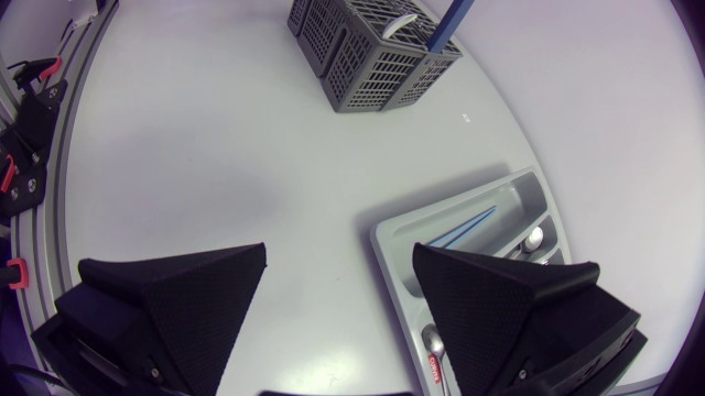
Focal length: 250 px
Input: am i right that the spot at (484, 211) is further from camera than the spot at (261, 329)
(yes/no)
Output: yes
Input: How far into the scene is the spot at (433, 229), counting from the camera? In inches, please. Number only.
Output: 11.1
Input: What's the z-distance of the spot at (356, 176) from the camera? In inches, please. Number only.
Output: 10.8
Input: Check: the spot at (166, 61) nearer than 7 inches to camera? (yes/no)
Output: no
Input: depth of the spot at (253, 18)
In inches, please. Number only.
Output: 12.8
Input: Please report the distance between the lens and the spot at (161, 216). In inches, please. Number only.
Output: 7.2
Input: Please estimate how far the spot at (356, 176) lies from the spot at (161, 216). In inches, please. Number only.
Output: 8.0
